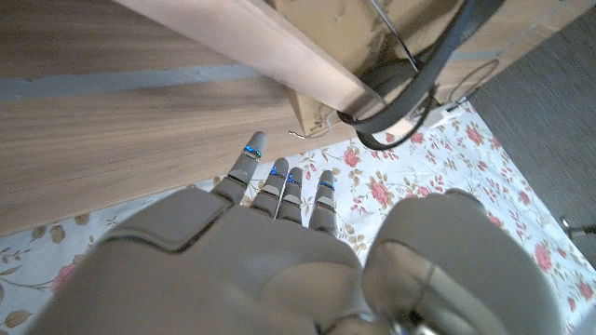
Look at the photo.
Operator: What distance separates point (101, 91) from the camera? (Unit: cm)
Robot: 15.9
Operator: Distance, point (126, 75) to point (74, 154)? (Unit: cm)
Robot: 11.1
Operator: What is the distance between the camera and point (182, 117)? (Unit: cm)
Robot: 21.4
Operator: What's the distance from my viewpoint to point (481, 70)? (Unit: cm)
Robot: 41.2
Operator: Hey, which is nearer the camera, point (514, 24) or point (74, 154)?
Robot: point (74, 154)
